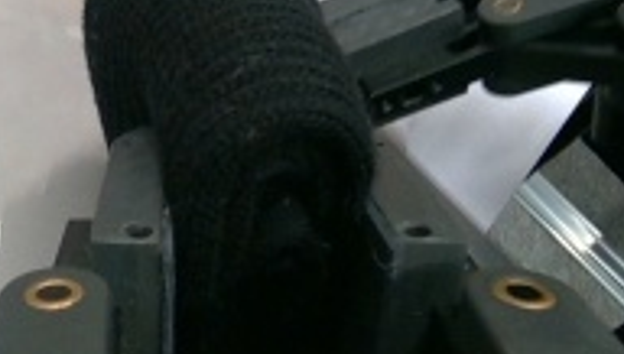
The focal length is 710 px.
### In the actual world, pixel (14, 342) is how far from the sock at pixel (225, 108)?
about 3.4 centimeters

### Does pixel (76, 138) lie beyond 32 centimeters of the camera? Yes or no?
no

### From where this photo was taken, how far away is the sock at pixel (225, 108)?
about 7.8 centimeters

### depth of pixel (206, 215)
about 7.7 centimeters

### What depth would a depth sensor at the camera report for pixel (381, 303)?
about 7.5 centimeters

### What's the depth to pixel (14, 342)?
about 5.7 centimeters

### How far is pixel (157, 248) from me, looking through this camera?
about 7.0 centimeters

